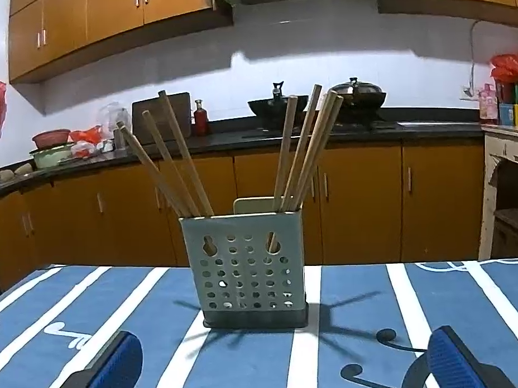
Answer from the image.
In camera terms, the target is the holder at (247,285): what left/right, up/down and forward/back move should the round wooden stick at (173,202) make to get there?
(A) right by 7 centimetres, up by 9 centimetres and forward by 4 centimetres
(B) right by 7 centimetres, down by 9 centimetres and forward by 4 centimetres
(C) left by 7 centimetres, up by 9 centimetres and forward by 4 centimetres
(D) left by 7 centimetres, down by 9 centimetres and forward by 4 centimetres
B
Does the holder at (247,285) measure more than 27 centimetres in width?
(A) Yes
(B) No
B
